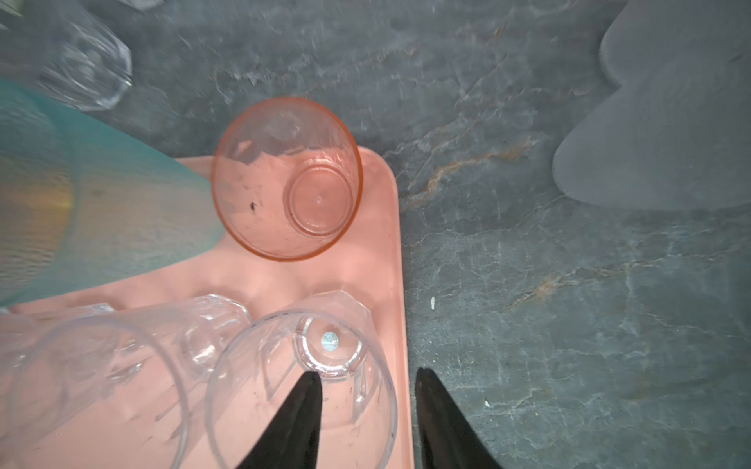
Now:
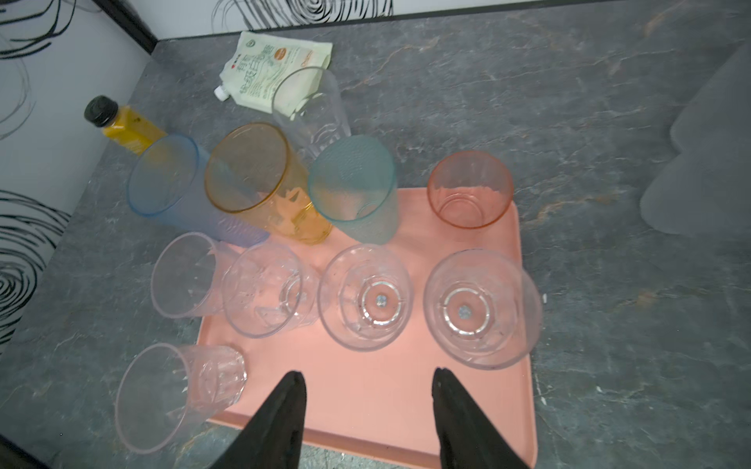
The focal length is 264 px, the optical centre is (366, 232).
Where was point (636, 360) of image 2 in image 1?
[527, 365]
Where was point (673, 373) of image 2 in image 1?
[563, 372]
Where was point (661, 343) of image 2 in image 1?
[555, 341]
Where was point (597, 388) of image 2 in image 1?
[485, 403]
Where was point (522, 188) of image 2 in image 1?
[407, 144]
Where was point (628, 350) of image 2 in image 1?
[520, 354]
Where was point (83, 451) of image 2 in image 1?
out of view
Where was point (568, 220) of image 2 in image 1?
[465, 190]
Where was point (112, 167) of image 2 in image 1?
out of view
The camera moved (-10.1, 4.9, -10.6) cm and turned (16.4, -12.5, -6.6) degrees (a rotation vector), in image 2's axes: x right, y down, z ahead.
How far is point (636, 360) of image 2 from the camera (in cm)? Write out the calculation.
Match in image 1: (527, 365)
Lens distortion: small, but non-square pixels can throw off triangulation
Depth by eye ≈ 23.9 cm
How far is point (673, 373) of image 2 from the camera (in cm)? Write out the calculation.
Match in image 1: (563, 372)
Lens distortion: small, but non-square pixels can throw off triangulation
Depth by eye ≈ 23.1 cm
